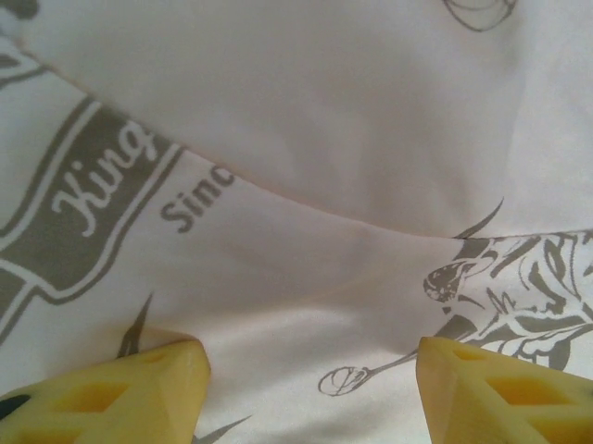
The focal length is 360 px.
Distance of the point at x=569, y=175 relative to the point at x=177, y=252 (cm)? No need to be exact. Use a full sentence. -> The distance of the point at x=177, y=252 from the point at x=569, y=175 is about 11 centimeters.
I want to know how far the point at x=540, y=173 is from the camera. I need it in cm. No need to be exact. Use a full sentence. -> In this image, the depth of the point at x=540, y=173 is roughly 10 centimeters.
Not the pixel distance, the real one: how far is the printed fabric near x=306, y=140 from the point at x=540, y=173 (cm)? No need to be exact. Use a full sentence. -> Between the printed fabric near x=306, y=140 and the point at x=540, y=173, the distance is 7 centimeters.
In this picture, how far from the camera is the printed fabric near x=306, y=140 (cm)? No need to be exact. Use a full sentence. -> The camera sees the printed fabric near x=306, y=140 at a depth of 9 centimeters.
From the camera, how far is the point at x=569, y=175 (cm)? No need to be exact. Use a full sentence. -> From where the picture was taken, the point at x=569, y=175 is about 11 centimeters away.
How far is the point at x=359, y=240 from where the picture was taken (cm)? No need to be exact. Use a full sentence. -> Along the camera's viewing axis, the point at x=359, y=240 is 9 centimeters out.
